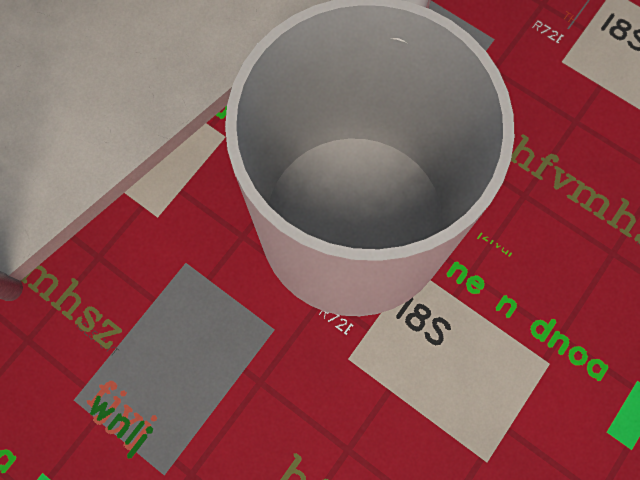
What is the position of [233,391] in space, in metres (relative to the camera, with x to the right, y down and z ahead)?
(-0.034, 0.059, 0.247)

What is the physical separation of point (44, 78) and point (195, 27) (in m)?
0.068

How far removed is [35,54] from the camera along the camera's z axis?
27.5cm

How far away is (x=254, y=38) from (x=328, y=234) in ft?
0.306

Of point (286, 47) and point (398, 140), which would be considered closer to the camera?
point (286, 47)

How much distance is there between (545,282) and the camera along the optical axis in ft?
0.844

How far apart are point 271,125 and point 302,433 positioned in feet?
0.382

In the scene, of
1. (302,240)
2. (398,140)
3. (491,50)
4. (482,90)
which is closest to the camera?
(302,240)

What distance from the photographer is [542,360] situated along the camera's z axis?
0.249 m

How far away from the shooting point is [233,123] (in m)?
0.173

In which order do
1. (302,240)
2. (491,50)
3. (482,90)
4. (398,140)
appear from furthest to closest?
(491,50), (398,140), (482,90), (302,240)

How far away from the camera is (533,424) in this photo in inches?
9.55

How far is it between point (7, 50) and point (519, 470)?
27.3 cm

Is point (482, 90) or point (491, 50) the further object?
point (491, 50)

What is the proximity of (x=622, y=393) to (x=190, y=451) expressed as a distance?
16.8cm

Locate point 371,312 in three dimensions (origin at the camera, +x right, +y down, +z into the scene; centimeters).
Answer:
(2.0, 2.8, 24.8)

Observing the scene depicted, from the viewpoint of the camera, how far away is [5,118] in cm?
26.7

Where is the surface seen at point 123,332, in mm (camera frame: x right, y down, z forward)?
(-79, 37, 253)

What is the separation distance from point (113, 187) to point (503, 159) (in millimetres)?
161

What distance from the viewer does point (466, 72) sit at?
0.616 feet

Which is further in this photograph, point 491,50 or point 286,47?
point 491,50

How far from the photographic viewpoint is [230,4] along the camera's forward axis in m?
0.281

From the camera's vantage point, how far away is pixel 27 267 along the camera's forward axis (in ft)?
0.838
